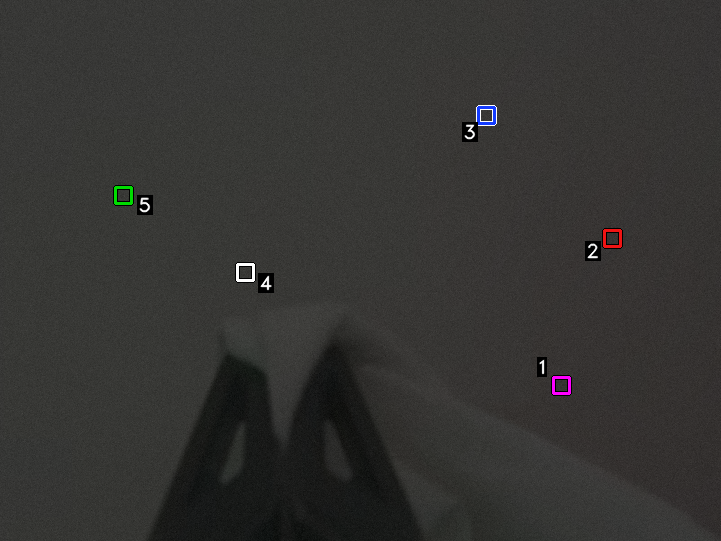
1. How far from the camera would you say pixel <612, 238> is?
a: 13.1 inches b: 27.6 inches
a
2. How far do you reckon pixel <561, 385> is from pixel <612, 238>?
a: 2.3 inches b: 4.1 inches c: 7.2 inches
a
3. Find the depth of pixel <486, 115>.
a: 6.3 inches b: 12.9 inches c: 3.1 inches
b
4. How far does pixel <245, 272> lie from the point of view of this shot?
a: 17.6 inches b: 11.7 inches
b
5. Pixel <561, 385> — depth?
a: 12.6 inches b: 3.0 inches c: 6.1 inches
a
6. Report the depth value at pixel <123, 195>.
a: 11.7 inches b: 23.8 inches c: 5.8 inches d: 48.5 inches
a
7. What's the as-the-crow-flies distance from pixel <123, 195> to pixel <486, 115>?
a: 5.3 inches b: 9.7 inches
a
